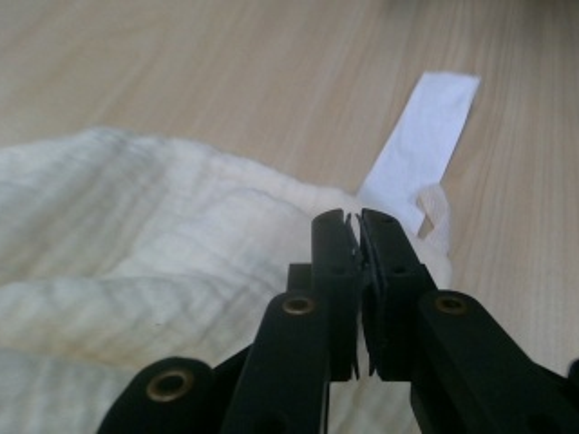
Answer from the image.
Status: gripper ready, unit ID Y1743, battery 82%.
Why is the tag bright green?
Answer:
It's not green; it's white.
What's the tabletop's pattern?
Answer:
Light wood grain
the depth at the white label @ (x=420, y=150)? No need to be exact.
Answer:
179 millimeters
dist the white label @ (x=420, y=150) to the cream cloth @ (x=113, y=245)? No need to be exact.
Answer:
135 millimeters
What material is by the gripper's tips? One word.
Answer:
Fabric
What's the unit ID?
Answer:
Y1743
